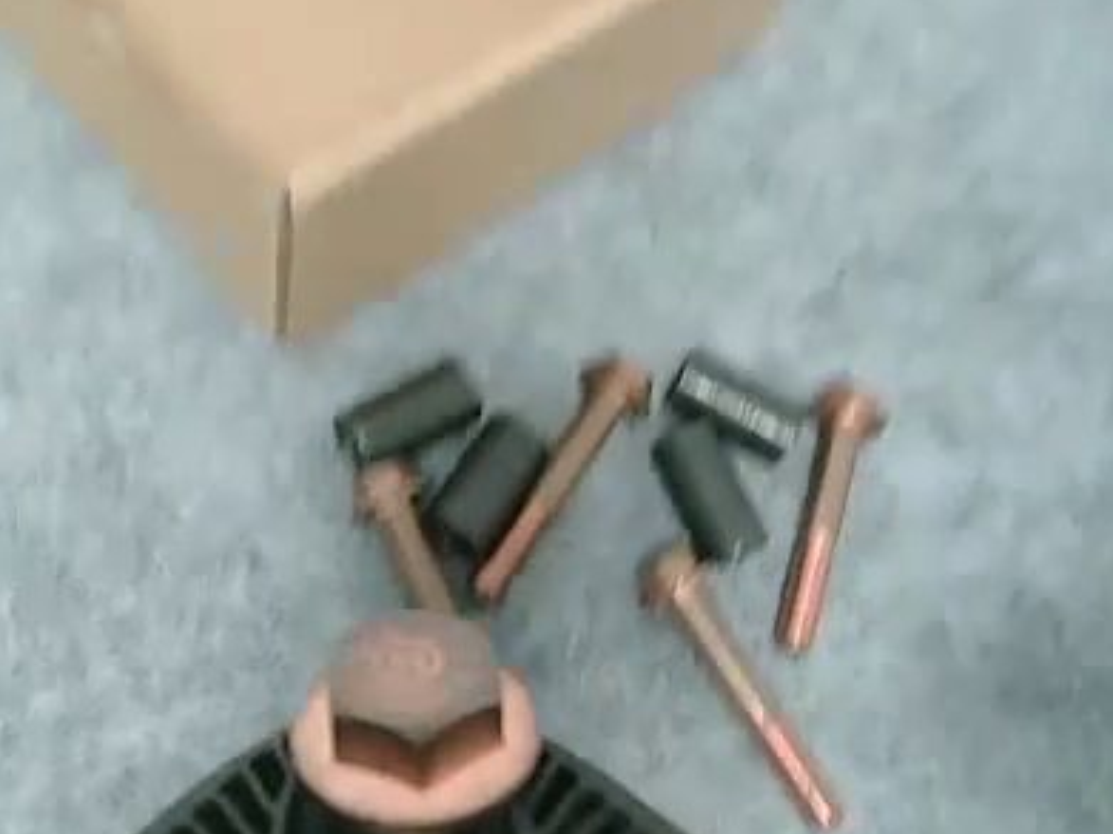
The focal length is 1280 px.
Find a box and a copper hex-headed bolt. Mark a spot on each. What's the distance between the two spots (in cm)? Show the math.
Box: pixel (340, 52), depth ≈ 36.9 cm
Copper hex-headed bolt: pixel (852, 417), depth ≈ 34.5 cm
Difference in the image plane ≈ 17.6 cm
Depth difference = 36.9 - 34.5 = 2.4 cm
Total distance = √(difference in the image plane² + depth difference²) = √(17.6² + 2.4²) = 17.8 cm
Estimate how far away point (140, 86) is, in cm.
28.5
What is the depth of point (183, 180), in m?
0.305
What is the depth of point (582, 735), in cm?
31.2
